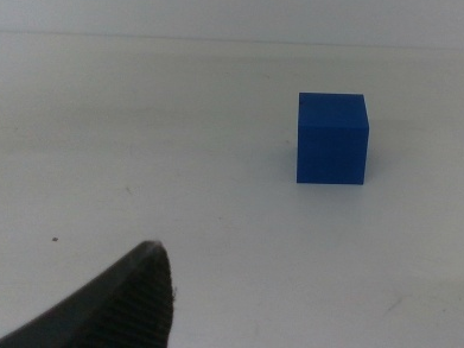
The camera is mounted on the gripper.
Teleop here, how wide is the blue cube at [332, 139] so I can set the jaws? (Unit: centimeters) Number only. 5
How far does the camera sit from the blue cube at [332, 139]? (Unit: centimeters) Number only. 38
